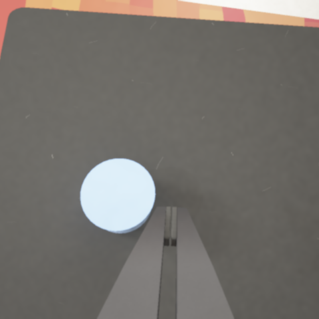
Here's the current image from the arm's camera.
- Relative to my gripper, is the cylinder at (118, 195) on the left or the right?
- Left.
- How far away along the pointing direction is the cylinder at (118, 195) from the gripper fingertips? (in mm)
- 56 mm.
